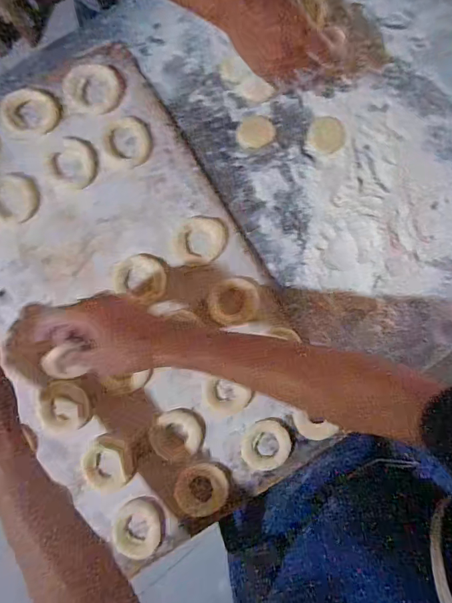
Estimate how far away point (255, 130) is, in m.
0.53
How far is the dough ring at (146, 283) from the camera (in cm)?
50.1
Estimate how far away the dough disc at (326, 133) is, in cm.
53.9
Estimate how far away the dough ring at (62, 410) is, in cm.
49.3
